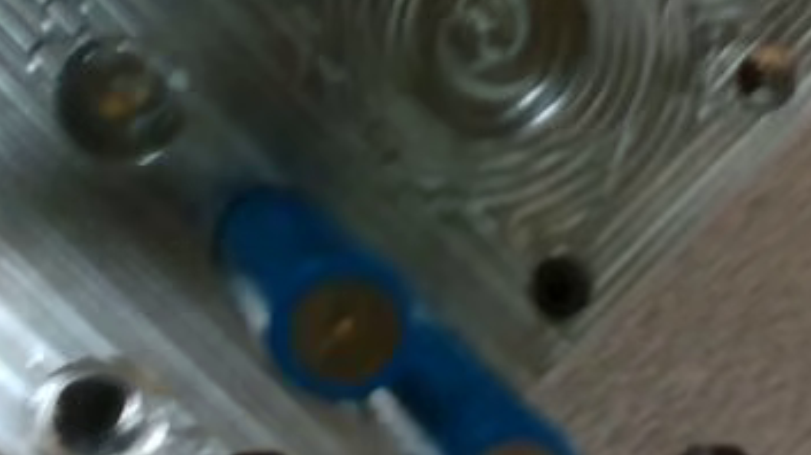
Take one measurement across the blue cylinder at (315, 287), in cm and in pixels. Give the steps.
True size ≈ 1.6 cm
Opposite edges: (263, 339), (359, 244)
Size in the image = √((359 - 263)² + (339 - 244)²) = 135 px
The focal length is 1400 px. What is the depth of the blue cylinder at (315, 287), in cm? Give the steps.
Distance from the camera = focal length × true size / size in the image = 1400 × 1.6 / 135 = 16.6 cm
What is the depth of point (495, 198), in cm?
21.3
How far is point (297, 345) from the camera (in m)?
0.161
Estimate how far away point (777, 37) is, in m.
0.221
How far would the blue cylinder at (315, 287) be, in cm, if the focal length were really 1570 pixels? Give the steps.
Distance from the camera = focal length × true size / size in the image = 1570 × 1.6 / 135 = 18.6 cm
